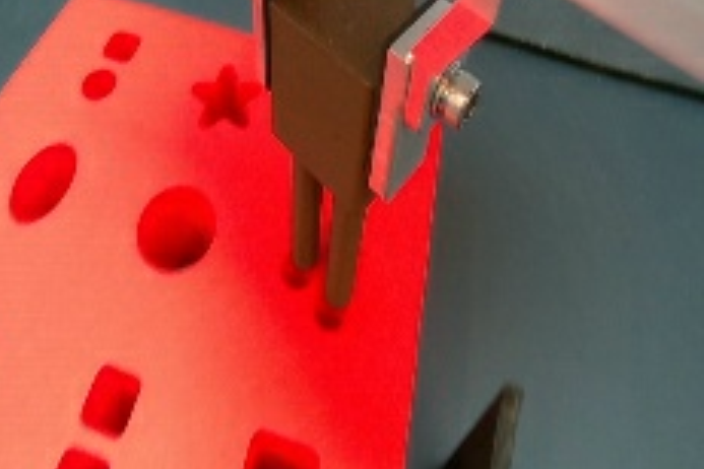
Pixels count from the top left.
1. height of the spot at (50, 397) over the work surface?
49 mm
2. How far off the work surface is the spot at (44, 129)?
49 mm
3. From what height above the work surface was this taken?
230 mm
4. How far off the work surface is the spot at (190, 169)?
50 mm
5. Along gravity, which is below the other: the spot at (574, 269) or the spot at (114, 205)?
the spot at (574, 269)
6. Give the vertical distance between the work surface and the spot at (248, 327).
49 mm
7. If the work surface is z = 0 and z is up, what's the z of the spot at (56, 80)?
50 mm
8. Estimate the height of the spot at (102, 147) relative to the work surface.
50 mm
